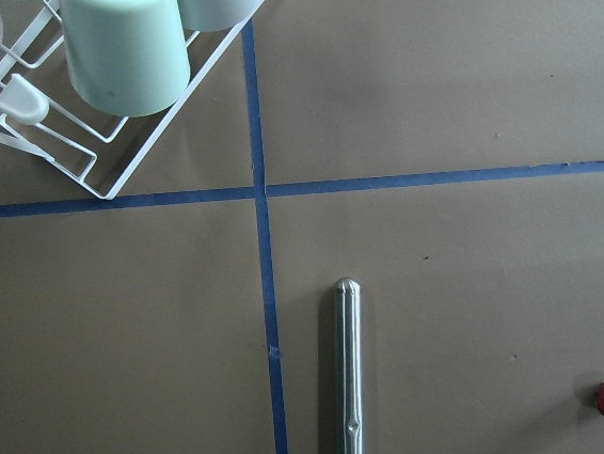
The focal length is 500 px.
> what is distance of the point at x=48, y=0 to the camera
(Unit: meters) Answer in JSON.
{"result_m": 0.400}
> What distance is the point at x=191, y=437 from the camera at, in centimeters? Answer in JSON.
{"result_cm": 40.7}
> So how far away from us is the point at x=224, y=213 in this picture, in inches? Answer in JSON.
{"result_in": 16.2}
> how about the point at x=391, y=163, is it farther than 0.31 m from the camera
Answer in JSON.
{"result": true}
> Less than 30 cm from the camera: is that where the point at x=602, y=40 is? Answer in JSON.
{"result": false}
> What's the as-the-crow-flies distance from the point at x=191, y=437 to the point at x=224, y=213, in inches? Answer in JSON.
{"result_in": 7.3}
